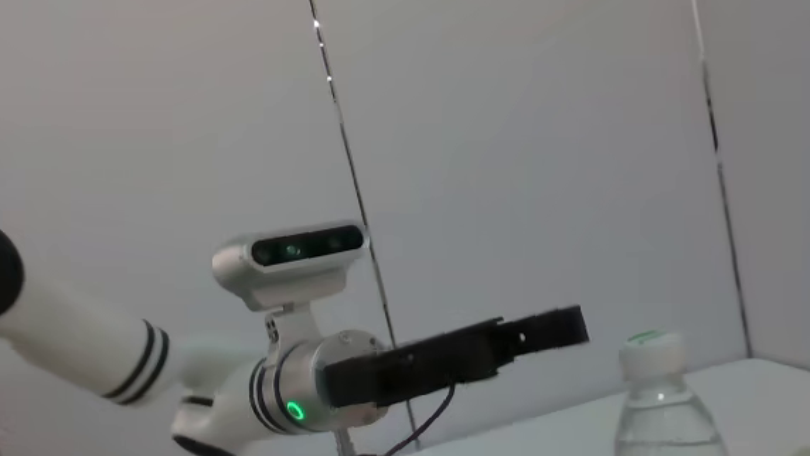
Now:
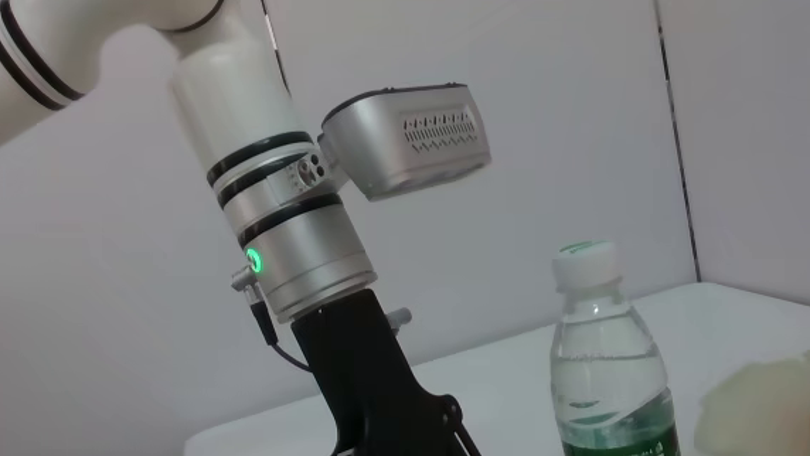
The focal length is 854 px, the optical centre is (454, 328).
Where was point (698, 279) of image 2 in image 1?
[749, 355]
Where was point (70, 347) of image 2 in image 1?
[141, 414]
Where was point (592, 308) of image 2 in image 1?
[657, 395]
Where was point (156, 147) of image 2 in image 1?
[230, 226]
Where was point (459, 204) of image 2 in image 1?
[514, 280]
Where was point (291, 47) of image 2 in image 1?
[358, 133]
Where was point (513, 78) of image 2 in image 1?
[567, 161]
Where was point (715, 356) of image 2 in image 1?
[770, 435]
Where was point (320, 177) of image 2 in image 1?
moved
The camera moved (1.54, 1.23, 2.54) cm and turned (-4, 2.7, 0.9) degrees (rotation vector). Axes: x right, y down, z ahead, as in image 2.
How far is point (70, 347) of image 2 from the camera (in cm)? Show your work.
Match in image 1: (141, 414)
Lens distortion: small
With the camera's turn undone = (141, 414) rotated by (4, -2.7, -0.9) degrees = (97, 360)
Parallax in x = 97 − 70 = 27 px
Pixels from centre = 97 − 454 = -357 px
Depth = (focal length × move right − pixels from centre × move ahead) ÷ parallax = (854 × 1.54 − (-357) × 2.54) ÷ 27 = (1315.16 − (-906.78)) ÷ 27 = 2221.94 ÷ 27 = 82.3 cm
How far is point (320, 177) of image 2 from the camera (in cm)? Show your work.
Match in image 1: it moved, so can't triangulate
Depth ≈ 41.4 cm
